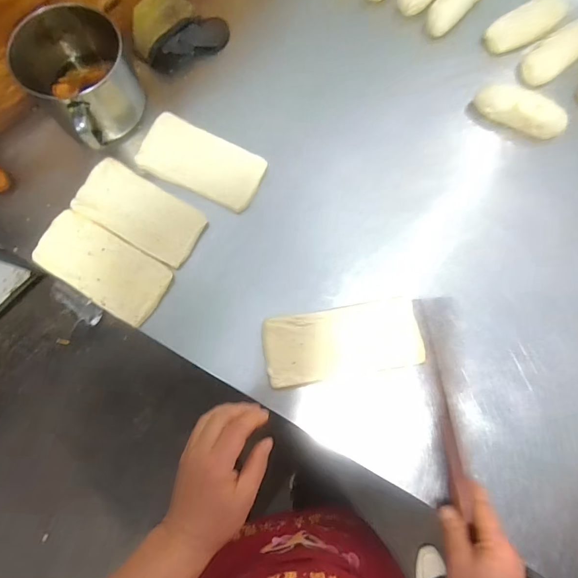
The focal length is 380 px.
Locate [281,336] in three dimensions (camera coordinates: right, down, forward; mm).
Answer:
(-11, 61, 485)

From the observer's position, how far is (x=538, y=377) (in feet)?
1.649

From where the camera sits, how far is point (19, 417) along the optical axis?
47.67 inches

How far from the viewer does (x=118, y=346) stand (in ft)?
4.161

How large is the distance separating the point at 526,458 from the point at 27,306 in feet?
4.714

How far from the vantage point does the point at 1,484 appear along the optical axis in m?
1.179

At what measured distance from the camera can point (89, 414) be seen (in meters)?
1.247

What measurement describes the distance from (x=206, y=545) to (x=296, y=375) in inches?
8.03

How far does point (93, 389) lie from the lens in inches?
49.45

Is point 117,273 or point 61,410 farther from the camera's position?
point 61,410

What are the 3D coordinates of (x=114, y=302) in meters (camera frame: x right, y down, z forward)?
(-0.233, 0.017, 0.493)

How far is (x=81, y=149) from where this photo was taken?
23.46 inches

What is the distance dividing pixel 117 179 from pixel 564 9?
72.1 centimetres

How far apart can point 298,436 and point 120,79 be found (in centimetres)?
54.7

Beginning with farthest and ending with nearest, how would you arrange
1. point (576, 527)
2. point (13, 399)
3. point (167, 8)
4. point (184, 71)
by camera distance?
point (13, 399) → point (184, 71) → point (167, 8) → point (576, 527)

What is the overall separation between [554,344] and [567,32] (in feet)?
1.554

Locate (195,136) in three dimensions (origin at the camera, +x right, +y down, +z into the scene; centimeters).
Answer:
(-14.0, -22.7, 54.9)

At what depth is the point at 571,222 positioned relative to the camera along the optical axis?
0.541 meters

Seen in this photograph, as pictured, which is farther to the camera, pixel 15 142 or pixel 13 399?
pixel 13 399

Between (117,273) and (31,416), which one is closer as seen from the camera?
(117,273)

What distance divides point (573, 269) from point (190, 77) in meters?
0.651

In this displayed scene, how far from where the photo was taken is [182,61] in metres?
0.589

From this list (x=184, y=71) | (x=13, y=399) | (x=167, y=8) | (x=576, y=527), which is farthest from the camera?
(x=13, y=399)
